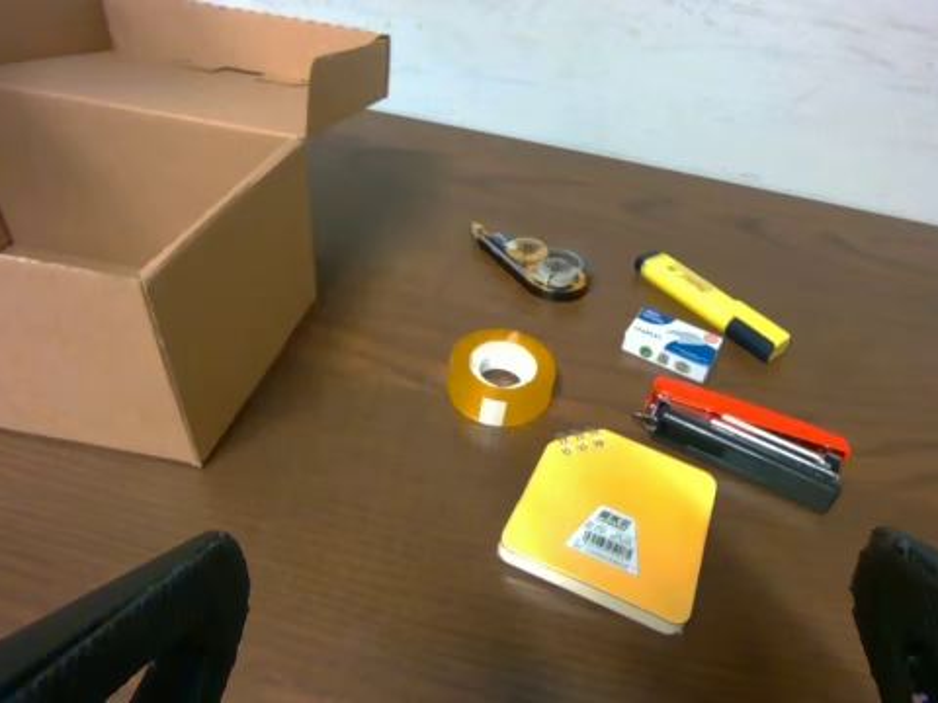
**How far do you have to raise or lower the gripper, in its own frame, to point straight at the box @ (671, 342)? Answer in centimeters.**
7.8cm down

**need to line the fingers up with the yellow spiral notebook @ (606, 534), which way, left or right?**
right

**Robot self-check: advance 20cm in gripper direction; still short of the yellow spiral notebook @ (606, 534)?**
nope

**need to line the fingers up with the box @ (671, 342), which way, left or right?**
right

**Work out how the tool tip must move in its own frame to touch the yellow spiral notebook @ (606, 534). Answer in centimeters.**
2.7cm right, then 10.9cm down, then 13.7cm forward

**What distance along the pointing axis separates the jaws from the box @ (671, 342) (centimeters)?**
26.4cm

